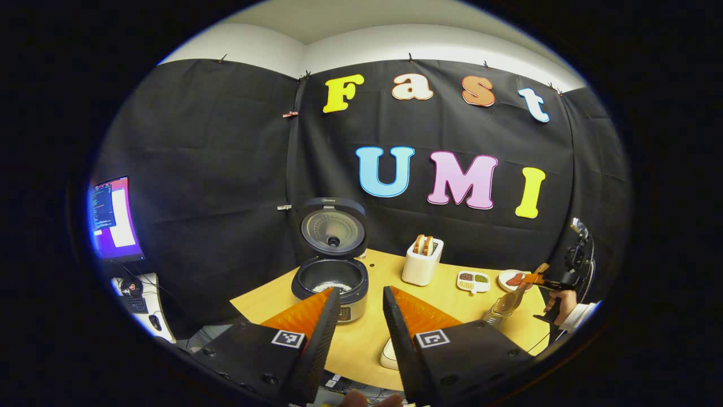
Q: How far is the spot at pixel (x=434, y=262) from where the picture was taken (cm)?
A: 65.5
Q: How far is the spot at pixel (x=391, y=90) from where the picture was taken (cm)?
A: 86.5
Q: How far is the spot at pixel (x=295, y=108) from where the picture was taken (cm)?
A: 111.3
Q: How far is the spot at pixel (x=330, y=206) from where the picture was taken (cm)?
A: 50.4
Q: How far is the spot at pixel (x=448, y=186) from where the picture was taken (cm)?
A: 87.5
Q: How far is the spot at pixel (x=435, y=180) from where the picture was taken (cm)?
A: 89.6
